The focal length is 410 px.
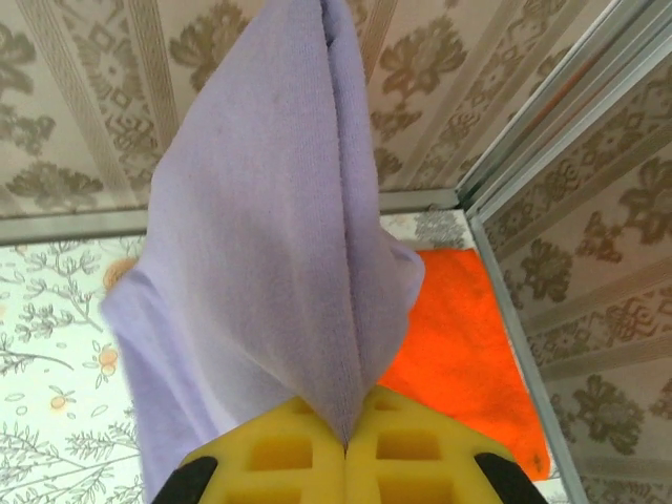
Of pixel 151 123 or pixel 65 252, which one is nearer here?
pixel 151 123

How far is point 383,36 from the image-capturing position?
0.897 ft

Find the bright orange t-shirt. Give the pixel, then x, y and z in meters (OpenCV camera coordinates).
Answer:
(462, 347), at (0.110, 0.085, 0.364)

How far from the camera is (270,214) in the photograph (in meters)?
0.090

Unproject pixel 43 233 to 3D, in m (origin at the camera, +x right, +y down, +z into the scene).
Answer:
(-0.255, -0.016, 0.349)

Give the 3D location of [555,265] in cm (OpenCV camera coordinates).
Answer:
(21.7, 1.3, 40.7)

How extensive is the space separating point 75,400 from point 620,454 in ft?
1.471

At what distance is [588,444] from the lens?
1.263 feet

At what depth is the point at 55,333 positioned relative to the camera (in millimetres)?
315

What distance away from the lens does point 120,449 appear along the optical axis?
29.3 cm

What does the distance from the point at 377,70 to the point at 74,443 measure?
346 millimetres

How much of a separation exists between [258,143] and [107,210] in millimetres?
344

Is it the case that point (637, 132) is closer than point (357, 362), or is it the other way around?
point (357, 362)

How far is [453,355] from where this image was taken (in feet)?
1.180

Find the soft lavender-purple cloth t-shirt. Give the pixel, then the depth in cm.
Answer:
(263,242), 9.3 cm

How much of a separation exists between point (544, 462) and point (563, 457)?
10.1 cm

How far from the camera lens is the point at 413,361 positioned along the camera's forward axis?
35.0 cm

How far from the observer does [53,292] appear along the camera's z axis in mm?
327

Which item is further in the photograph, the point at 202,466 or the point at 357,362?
the point at 357,362
